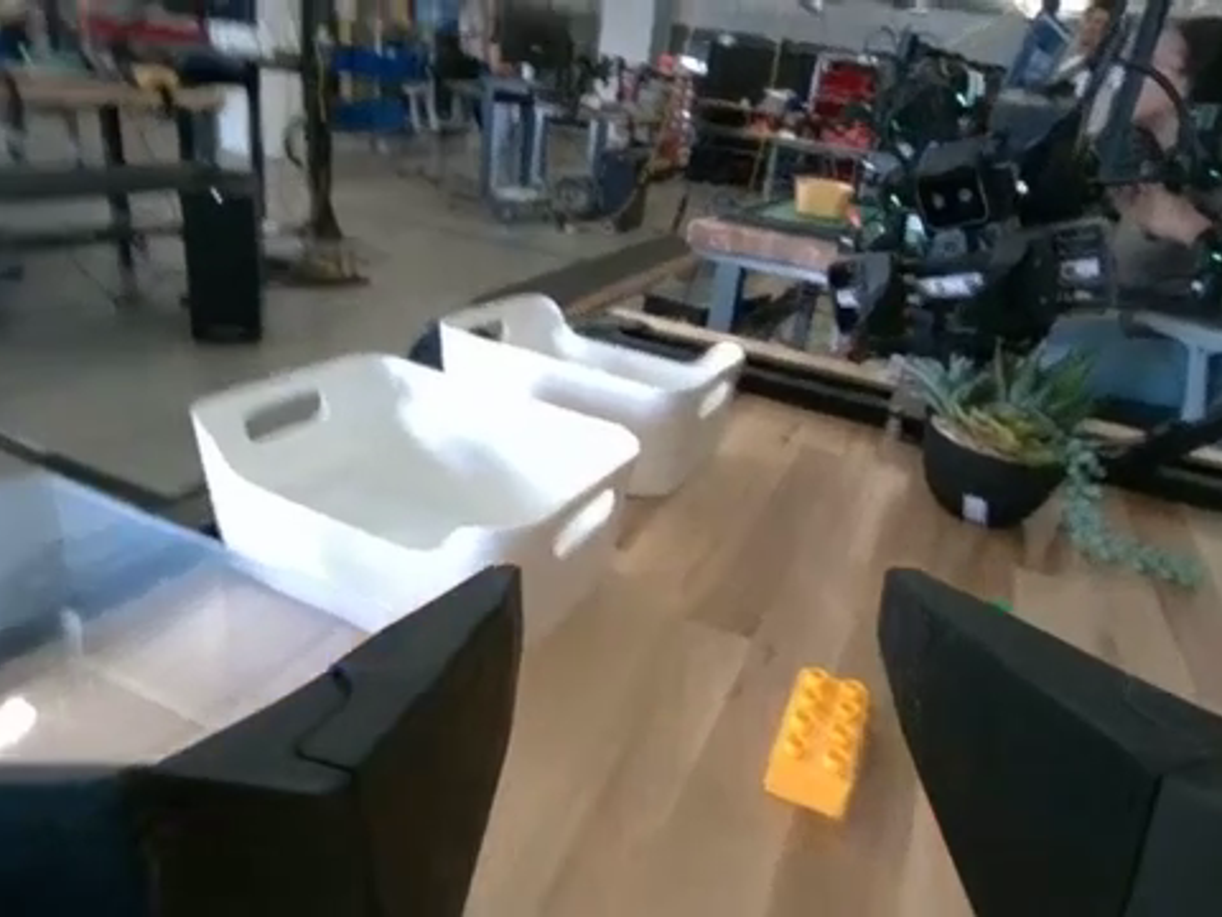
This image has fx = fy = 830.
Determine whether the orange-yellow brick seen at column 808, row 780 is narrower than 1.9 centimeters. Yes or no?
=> No
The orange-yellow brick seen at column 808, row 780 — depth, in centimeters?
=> About 31.9 centimeters
